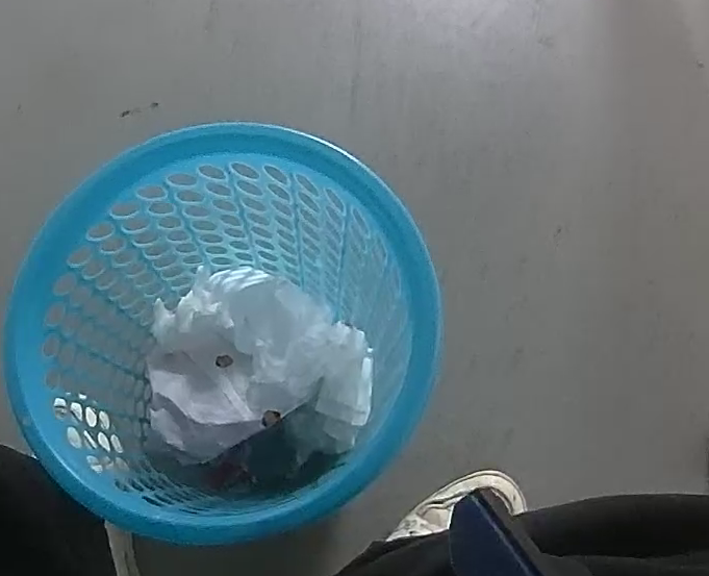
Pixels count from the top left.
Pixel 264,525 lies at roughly 32.6 cm from the camera.
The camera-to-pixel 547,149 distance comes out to 70.0 cm.
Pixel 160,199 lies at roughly 45.1 cm from the camera.
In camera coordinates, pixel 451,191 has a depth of 68.1 cm.
